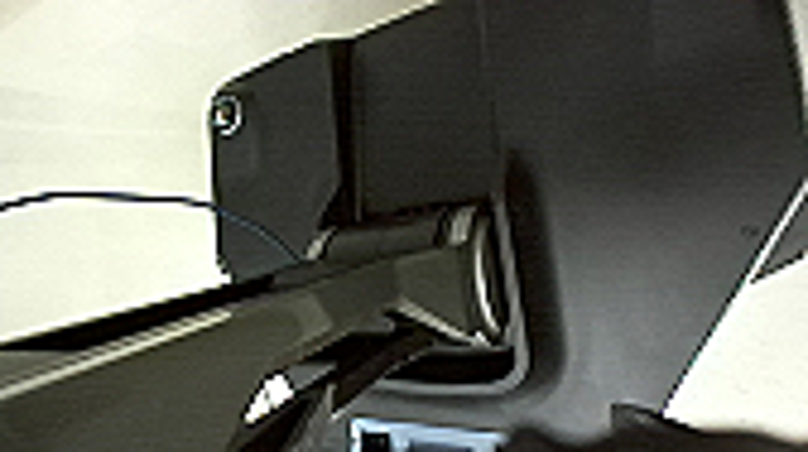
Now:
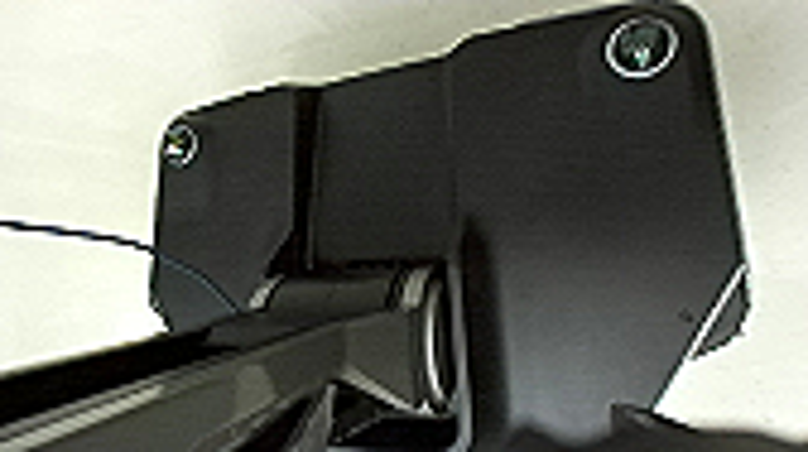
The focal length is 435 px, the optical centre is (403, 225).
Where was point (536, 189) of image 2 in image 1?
[580, 115]
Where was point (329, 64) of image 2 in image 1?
[359, 15]
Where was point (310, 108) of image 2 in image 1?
[344, 61]
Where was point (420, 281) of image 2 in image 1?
[468, 216]
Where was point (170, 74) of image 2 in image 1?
[208, 48]
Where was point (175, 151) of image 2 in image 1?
[222, 122]
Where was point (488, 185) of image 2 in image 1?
[529, 116]
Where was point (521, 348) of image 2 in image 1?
[574, 276]
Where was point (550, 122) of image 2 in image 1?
[592, 42]
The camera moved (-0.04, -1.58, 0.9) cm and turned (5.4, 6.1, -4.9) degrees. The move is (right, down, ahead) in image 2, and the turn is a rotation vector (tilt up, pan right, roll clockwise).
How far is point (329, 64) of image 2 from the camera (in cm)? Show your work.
Match in image 1: (359, 15)
Lens distortion: small
With the camera's turn undone = (359, 15) rotated by (-5.4, -6.1, 4.9) degrees = (330, 56)
Parallax in y = 56 - 64 = -8 px, too small to triangulate
Depth by eye ~ 81.4 cm
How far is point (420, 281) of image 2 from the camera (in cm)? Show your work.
Match in image 1: (468, 216)
Lens distortion: small
With the camera's turn undone = (468, 216) rotated by (-5.4, -6.1, 4.9) degrees = (420, 261)
Parallax in y = 261 - 281 = -20 px
Pixels from centre = 261 - 225 = 36 px
Depth = (focal length * move down - pixels from centre * move ahead) / parallax = (435 * (-1.58) - 36 * 0.9) / (-20) = (-687.3 - 32.4) / (-20) = -719.7 / (-20) = 36.0 cm
